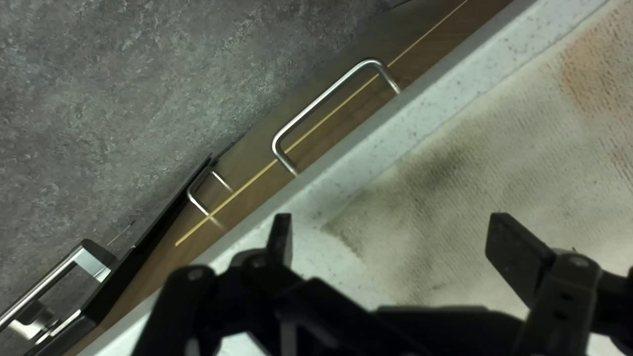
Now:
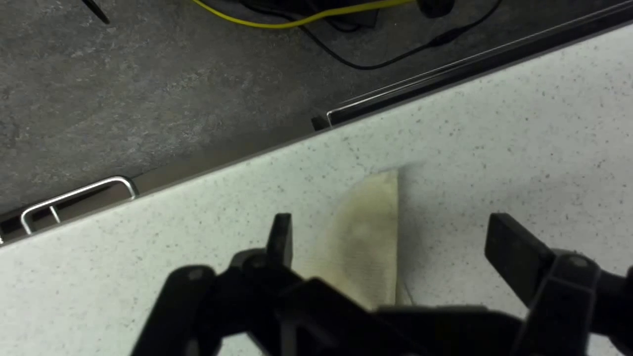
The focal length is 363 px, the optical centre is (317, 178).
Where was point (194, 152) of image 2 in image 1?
[277, 102]
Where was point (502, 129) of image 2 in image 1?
out of view
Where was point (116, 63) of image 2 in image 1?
[171, 36]
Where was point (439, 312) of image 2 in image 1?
on the gripper
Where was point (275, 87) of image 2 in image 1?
out of view
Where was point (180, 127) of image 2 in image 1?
[256, 80]
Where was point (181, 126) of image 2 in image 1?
[256, 79]
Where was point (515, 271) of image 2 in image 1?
on the gripper
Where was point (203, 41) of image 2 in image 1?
out of view
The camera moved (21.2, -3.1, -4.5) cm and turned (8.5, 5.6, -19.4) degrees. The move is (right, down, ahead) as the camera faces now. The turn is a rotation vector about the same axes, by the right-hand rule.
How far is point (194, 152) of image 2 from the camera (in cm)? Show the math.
In image 1: (277, 102)
Lens distortion: small
With the camera's turn undone = (277, 102) rotated by (-8.5, -5.6, 19.4) degrees = (261, 141)
Parallax in x = 261 − 194 = 67 px
Pixels from centre = 261 − 317 = -56 px
Depth = (focal length × move right − pixels from centre × move ahead) / parallax = (363 × 21.2 − (-56) × (-4.5)) / 67 = (7695.6 − 252) / 67 = 7443.6 / 67 = 111.1 cm
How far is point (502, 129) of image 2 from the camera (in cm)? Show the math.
In image 1: out of view, so can't triangulate
Depth ≈ 21.5 cm
